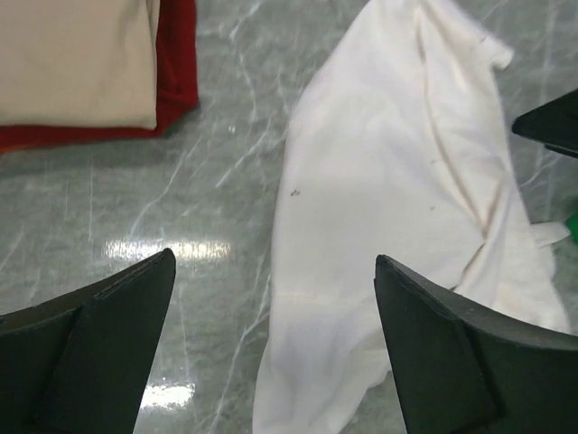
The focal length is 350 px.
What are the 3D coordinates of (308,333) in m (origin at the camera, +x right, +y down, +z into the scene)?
(0.019, 0.103, 0.319)

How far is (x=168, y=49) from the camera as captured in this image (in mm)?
361

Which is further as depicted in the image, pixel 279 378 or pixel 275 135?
pixel 275 135

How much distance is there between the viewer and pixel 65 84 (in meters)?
0.265

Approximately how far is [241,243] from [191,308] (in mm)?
79

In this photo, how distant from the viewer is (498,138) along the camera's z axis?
0.416 meters

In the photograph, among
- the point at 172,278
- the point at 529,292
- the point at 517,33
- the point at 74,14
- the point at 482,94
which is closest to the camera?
the point at 172,278

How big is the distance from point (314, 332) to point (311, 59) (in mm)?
303

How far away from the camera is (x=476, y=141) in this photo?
1.312 ft

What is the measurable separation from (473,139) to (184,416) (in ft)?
1.370

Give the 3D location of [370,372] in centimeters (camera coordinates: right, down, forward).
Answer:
(7.7, 14.1, 32.5)

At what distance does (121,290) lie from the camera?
10.3 cm

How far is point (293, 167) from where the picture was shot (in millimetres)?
363

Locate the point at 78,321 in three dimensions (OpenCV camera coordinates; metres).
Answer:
(-0.049, 0.024, 0.082)

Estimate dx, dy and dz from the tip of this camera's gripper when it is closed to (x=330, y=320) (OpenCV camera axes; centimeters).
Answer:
(4.4, 7.3, 16.9)

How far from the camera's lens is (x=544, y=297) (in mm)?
342

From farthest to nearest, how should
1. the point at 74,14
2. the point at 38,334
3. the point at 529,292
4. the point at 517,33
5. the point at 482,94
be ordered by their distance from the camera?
the point at 517,33
the point at 482,94
the point at 529,292
the point at 74,14
the point at 38,334

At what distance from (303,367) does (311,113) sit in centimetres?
25.7

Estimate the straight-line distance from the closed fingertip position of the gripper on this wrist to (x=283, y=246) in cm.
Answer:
20.6

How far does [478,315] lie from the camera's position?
0.276 feet

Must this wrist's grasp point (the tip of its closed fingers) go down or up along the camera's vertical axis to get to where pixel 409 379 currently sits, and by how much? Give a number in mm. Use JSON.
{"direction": "down", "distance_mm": 31}

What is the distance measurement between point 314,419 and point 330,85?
1.082ft

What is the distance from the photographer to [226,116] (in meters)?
0.381

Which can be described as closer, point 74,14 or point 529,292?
point 74,14

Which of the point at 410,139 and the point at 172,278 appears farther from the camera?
the point at 410,139

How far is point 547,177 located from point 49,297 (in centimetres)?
56.5

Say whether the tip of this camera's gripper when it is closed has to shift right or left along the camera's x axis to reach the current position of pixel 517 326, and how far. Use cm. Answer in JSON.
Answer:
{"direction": "right", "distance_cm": 5.7}
